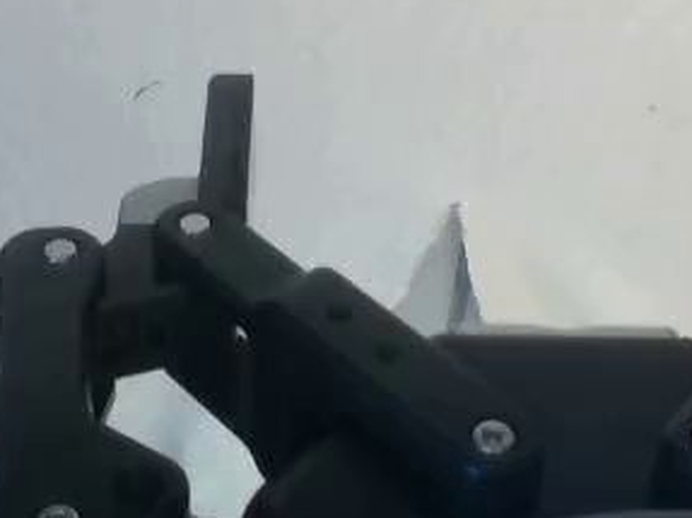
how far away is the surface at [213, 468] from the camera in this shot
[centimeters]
83.4 cm
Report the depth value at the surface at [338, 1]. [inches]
24.4 in
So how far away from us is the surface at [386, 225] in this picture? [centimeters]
70.8 cm
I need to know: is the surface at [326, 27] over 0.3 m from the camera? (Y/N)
Y
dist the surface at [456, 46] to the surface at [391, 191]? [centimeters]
8.7 cm
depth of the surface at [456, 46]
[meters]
0.636 m
